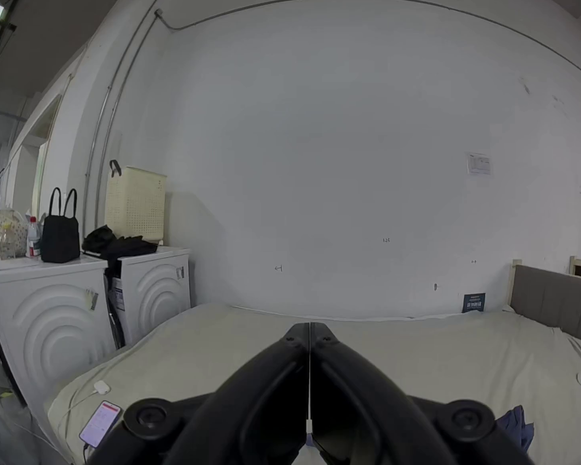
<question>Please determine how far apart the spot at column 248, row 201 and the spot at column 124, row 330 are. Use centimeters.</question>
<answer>The 3D distance between the spot at column 248, row 201 and the spot at column 124, row 330 comes to 105.5 centimeters.</answer>
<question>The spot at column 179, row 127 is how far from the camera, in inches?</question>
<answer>The spot at column 179, row 127 lies at roughly 63.0 inches from the camera.</answer>
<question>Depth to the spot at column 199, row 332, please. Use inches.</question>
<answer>The range from the camera to the spot at column 199, row 332 is 37.2 inches.</answer>
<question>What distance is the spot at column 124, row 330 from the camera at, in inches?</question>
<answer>Relative to the camera, the spot at column 124, row 330 sits at a depth of 34.5 inches.</answer>
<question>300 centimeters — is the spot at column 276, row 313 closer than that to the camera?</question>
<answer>yes</answer>
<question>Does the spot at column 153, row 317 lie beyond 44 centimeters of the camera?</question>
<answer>yes</answer>
